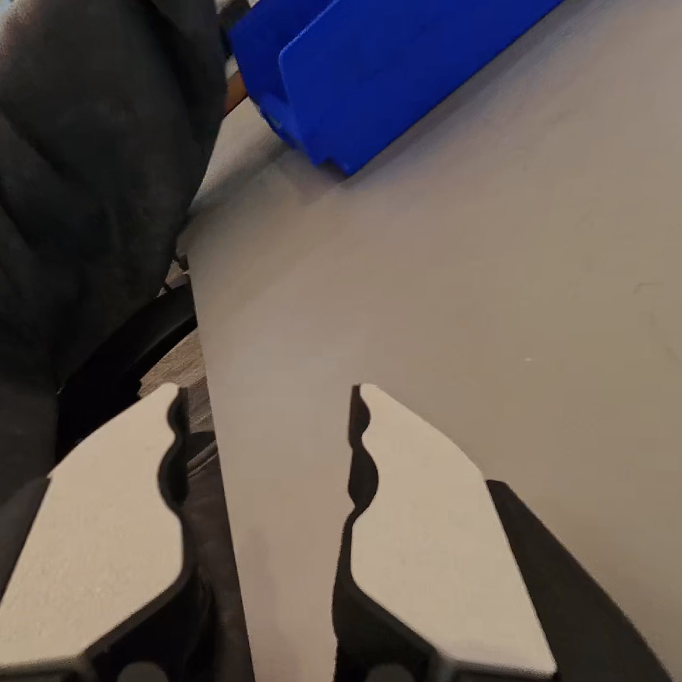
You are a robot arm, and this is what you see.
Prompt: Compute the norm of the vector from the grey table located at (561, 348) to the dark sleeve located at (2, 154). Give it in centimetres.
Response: 41.7cm

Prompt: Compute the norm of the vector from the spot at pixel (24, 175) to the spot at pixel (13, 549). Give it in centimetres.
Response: 40.9cm

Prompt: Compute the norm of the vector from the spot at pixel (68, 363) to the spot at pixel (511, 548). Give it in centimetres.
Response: 47.6cm

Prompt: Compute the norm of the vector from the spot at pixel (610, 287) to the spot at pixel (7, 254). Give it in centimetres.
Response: 40.9cm

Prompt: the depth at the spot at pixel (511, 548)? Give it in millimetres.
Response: 78mm

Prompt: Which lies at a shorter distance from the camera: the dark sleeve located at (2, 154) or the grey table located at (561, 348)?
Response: the grey table

